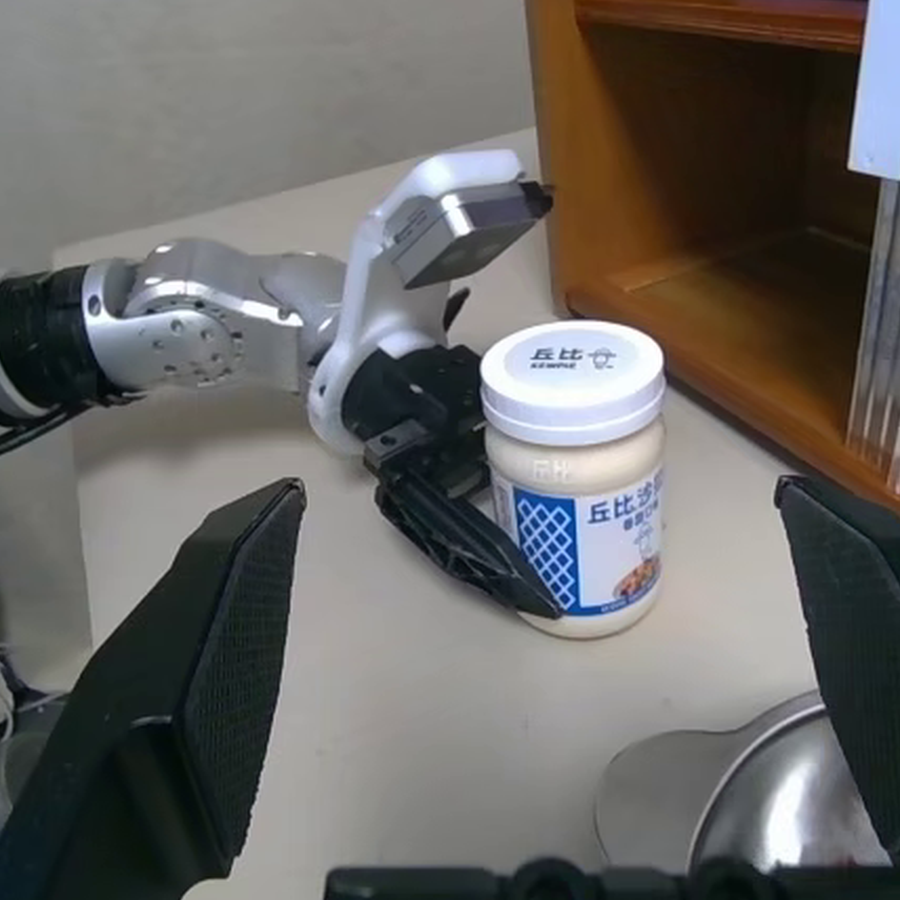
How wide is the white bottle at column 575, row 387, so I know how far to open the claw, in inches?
Around 2.0 in
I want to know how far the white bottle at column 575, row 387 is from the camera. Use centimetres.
Around 23.7 cm
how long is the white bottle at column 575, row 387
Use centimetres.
Around 10.3 cm
